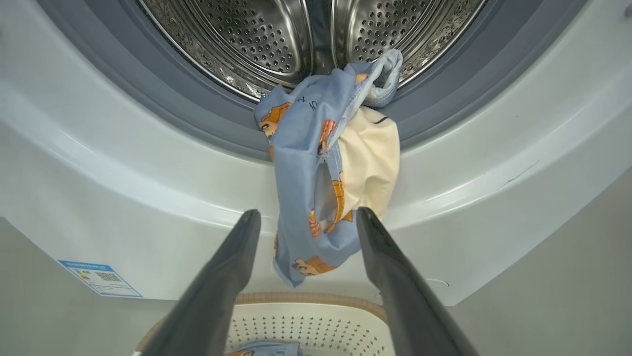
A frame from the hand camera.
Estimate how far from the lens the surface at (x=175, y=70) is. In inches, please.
7.5 in

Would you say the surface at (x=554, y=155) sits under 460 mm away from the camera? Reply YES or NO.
YES

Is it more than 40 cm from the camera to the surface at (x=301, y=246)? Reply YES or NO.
NO

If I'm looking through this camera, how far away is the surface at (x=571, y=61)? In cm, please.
14.6 cm

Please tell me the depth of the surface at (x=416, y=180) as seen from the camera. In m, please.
0.218 m

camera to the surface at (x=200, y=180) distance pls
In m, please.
0.209 m

